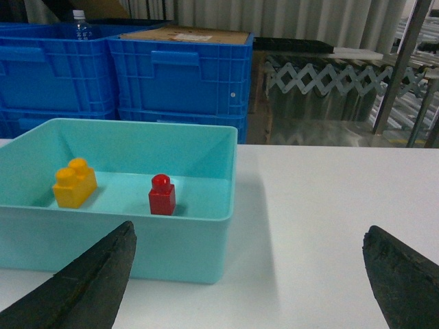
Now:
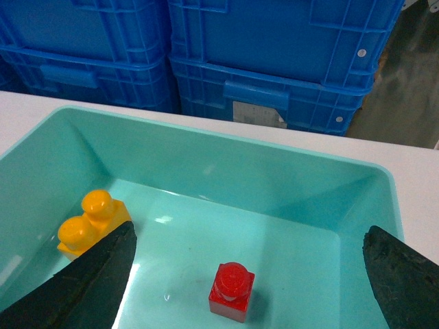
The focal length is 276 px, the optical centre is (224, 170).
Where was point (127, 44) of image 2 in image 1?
[89, 99]
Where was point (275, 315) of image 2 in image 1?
[190, 213]
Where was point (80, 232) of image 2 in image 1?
[69, 175]
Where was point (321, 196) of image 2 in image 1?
[210, 152]
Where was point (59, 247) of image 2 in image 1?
[54, 187]
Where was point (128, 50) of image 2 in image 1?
[90, 102]
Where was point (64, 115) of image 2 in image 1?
[55, 123]
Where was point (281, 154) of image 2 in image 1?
[184, 128]
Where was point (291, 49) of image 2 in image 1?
[194, 96]
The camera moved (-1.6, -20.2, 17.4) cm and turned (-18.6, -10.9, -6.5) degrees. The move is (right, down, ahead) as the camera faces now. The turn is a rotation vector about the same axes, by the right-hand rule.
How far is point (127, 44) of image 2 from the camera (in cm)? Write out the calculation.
In image 1: (89, 99)
Lens distortion: small
Without the rotation = (89, 99) rotated by (18.6, 10.9, 6.5) degrees = (149, -14)
Disparity in y = -14 − 44 = -58 px
Pixels from centre = -14 − 170 = -184 px
Depth = (focal length × move down − pixels from centre × move ahead) ÷ disparity = (276 × (-20.2) − (-184) × 17.4) ÷ (-58) = (-5575.2 − (-3201.6)) ÷ (-58) = -2373.6 ÷ (-58) = 40.9 cm
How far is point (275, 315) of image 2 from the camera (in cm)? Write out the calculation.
In image 1: (190, 213)
Lens distortion: small
Without the rotation = (190, 213) rotated by (18.6, 10.9, 6.5) degrees = (244, 121)
Disparity in y = 121 − 315 = -194 px
Pixels from centre = 121 − 170 = -49 px
Depth = (focal length × move down − pixels from centre × move ahead) ÷ disparity = (276 × (-20.2) − (-49) × 17.4) ÷ (-194) = (-5575.2 − (-852.6)) ÷ (-194) = -4722.6 ÷ (-194) = 24.3 cm
